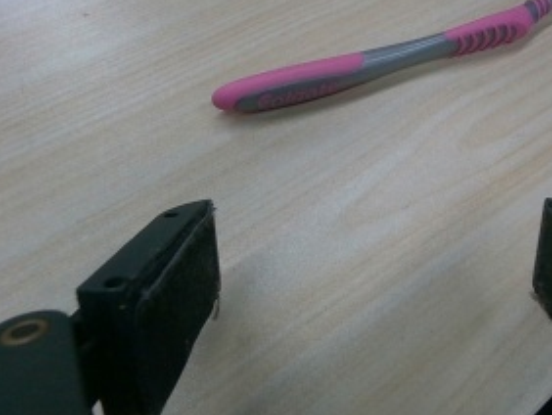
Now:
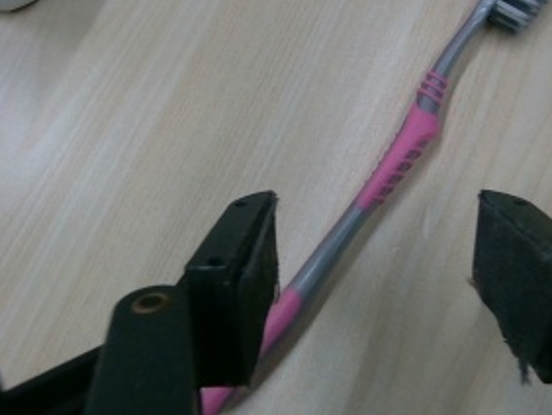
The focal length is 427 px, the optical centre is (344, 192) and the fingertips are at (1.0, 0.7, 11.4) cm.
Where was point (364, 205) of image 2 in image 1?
[450, 38]
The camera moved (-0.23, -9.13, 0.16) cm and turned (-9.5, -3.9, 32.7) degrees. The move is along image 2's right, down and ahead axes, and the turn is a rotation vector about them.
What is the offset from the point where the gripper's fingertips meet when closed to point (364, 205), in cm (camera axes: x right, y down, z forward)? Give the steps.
In image 1: (450, 38)
Lens distortion: small
Corrected for the turn = (450, 38) rotated by (9.5, 3.9, -32.7) degrees = (359, -93)
Disparity in y = -93 − 205 = -298 px
Pixels from centre = -93 − 192 = -285 px
Depth = (focal length × move down − pixels from centre × move ahead) / disparity = (427 × (-9.13) − (-285) × 0.16) / (-298) = (-3898.51 − (-45.6)) / (-298) = -3852.91 / (-298) = 12.9 cm
Right of the camera = (x − centre x) × depth / focal length = (364 − 344) × 12.9 / 427 = 0.6 cm
Down from the camera = (y − centre y) × depth / focal length = (205 − 192) × 12.9 / 427 = 0.4 cm
Offset = (right, down, depth) − fingertips = (0.6, 0.4, 12.9) − (1.0, 0.7, 11.4) = (-0.4, -0.3, 1.5) cm
Between the fingers? no
